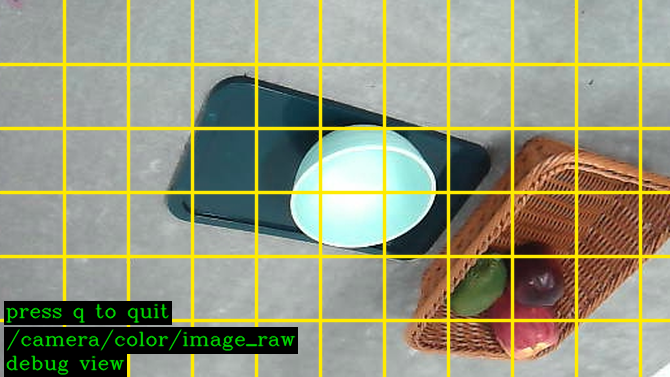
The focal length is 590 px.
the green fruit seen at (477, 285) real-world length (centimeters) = 7.5
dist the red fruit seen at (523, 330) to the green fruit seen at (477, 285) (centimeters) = 8.7
